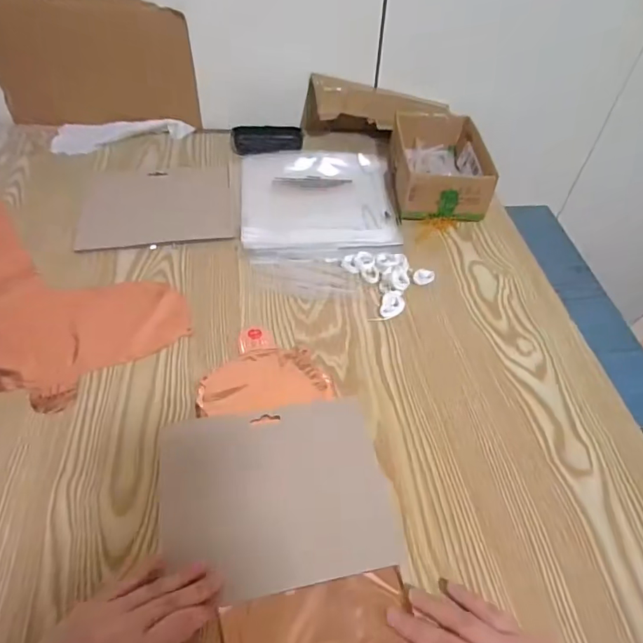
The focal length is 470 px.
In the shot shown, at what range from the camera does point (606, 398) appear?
1.568ft

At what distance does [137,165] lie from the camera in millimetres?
756

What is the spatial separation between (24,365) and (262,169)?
40.9 cm

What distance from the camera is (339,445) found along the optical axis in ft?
1.422

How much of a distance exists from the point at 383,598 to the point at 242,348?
0.282 meters

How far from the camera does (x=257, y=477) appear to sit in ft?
1.358

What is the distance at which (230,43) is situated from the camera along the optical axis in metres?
0.707

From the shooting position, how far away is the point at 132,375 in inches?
19.20

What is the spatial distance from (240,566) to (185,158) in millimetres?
628

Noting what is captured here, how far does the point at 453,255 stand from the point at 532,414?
0.828ft

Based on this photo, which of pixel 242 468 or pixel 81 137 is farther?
pixel 81 137

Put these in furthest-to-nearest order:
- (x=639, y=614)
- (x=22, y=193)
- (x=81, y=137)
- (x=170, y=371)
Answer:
(x=81, y=137) → (x=22, y=193) → (x=170, y=371) → (x=639, y=614)

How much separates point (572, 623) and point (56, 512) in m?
0.426

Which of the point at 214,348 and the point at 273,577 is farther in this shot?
the point at 214,348

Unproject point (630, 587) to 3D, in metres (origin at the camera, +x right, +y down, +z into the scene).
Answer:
(0.256, 0.220, 0.358)

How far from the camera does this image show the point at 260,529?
1.266 ft

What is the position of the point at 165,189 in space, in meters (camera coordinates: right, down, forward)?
(-0.227, -0.192, 0.714)

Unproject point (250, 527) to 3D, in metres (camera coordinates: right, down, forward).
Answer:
(-0.058, 0.173, 0.387)

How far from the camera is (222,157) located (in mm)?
772

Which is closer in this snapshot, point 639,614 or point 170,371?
point 639,614

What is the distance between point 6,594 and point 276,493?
209 mm

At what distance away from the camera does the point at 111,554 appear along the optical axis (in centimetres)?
37.2

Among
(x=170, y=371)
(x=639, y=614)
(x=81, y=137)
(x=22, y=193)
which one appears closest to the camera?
(x=639, y=614)
